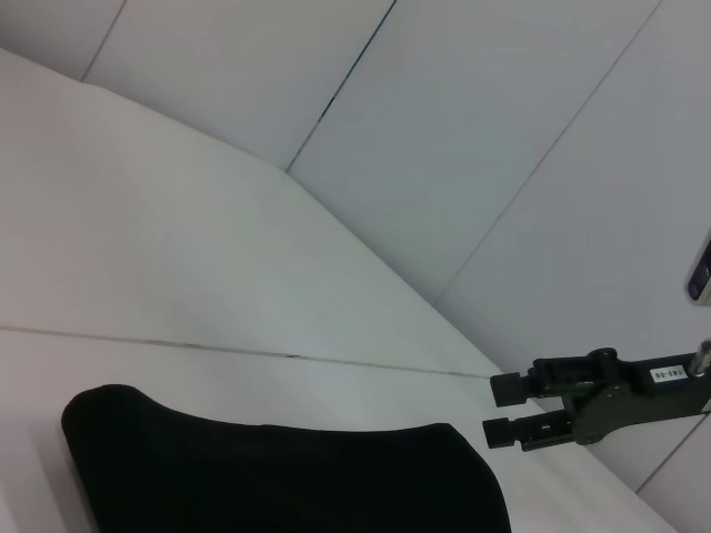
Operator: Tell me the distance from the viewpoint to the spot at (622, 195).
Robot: It's roughly 89.9 centimetres from the lens.
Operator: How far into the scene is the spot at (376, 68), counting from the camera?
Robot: Roughly 111.8 centimetres.
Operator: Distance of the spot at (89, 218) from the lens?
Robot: Roughly 54.3 centimetres from the viewpoint.
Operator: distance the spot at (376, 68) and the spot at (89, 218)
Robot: approx 69.3 centimetres
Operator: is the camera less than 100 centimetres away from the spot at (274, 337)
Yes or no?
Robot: Yes.
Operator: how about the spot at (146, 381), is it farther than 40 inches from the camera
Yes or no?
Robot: No.
